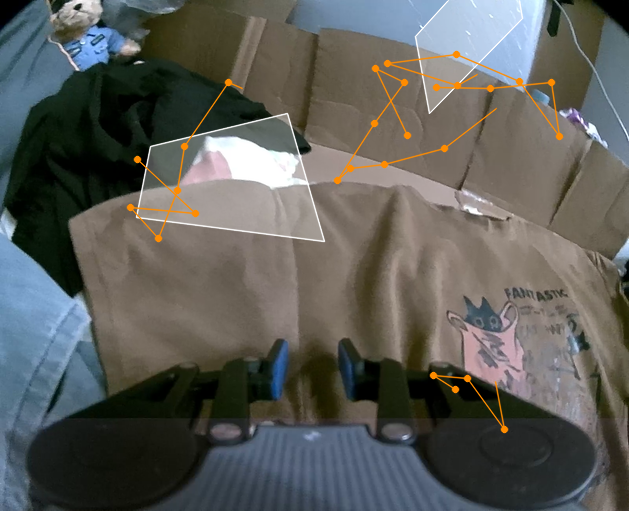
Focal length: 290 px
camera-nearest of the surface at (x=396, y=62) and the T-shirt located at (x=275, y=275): The T-shirt located at (x=275, y=275)
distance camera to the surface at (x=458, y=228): 0.313m
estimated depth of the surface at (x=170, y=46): 0.376m
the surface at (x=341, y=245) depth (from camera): 0.255m
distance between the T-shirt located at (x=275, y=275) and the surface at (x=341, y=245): 0.069m
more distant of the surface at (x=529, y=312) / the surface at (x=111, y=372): The surface at (x=529, y=312)
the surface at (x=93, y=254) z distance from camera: 0.166m
